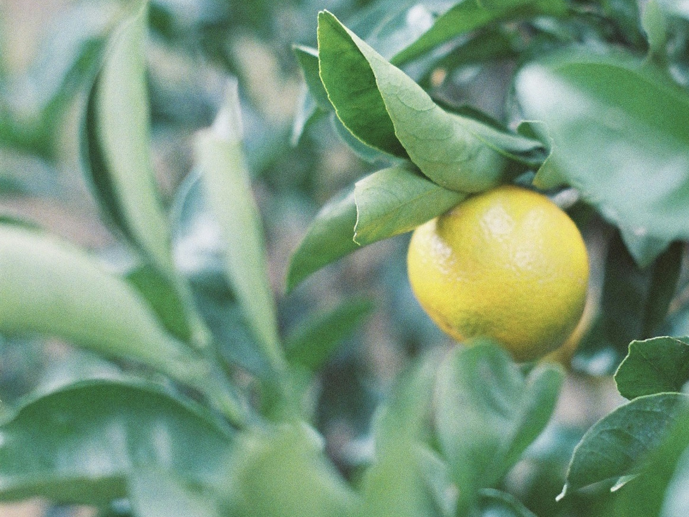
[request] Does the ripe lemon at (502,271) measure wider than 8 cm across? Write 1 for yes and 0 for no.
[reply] 0
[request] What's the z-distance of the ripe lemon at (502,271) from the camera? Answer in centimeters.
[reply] 46.2
